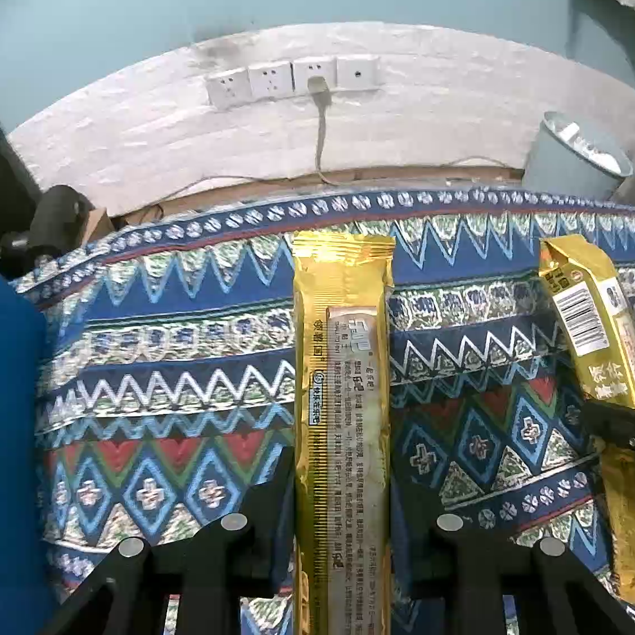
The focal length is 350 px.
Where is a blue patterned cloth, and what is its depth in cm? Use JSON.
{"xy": [166, 385], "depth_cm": 17.1}
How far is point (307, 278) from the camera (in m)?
0.126
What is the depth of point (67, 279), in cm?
20.6
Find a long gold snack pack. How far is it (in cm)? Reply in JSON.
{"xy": [341, 273], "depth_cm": 12.7}
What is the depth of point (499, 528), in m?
0.159
